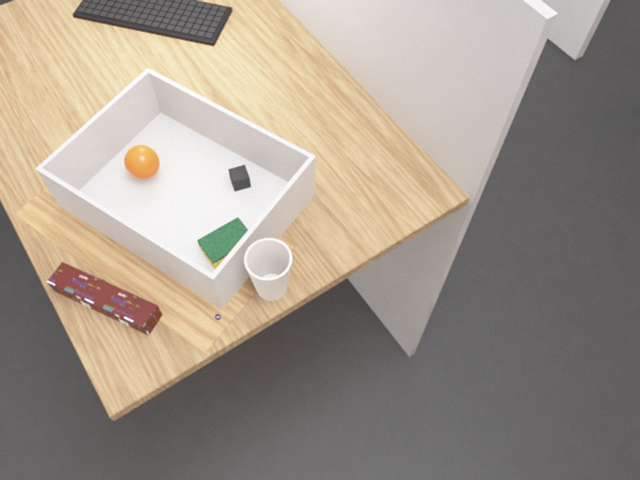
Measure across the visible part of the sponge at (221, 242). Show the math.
True span ≈ 9.1 cm
Edge pixels: (205, 254), (245, 226)
Span in pixels = sqrt((245 - 205)^2 + (254 - 226)^2) = 49 px
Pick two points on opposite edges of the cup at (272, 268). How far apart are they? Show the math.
True span ≈ 10.5 cm
Edge pixels: (259, 240), (283, 293)
Span in pixels = sqrt((283 - 259)^2 + (293 - 240)^2) = 58 px
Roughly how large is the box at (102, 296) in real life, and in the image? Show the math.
True span ≈ 20.6 cm
Edge pixels: (53, 273), (157, 322)
Span in pixels = sqrt((157 - 53)^2 + (322 - 273)^2) = 115 px
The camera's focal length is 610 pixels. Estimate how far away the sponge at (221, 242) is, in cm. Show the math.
Distance = focal length * true span / span in pixels = 610 * 9.1 / 49 = 113.3 cm
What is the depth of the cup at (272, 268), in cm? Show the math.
Distance = focal length * true span / span in pixels = 610 * 10.5 / 58 = 110.4 cm
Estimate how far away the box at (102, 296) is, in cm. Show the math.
Distance = focal length * true span / span in pixels = 610 * 20.6 / 115 = 109.3 cm
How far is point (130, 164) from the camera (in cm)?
116.7
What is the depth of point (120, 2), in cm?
146.9
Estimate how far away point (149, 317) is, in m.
1.026
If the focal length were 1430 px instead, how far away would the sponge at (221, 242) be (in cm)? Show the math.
Distance = focal length * true span / span in pixels = 1430 * 9.1 / 49 = 265.6 cm
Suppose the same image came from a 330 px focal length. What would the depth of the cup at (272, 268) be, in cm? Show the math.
Distance = focal length * true span / span in pixels = 330 * 10.5 / 58 = 59.7 cm
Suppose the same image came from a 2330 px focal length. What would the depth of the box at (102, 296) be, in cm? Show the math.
Distance = focal length * true span / span in pixels = 2330 * 20.6 / 115 = 417.4 cm
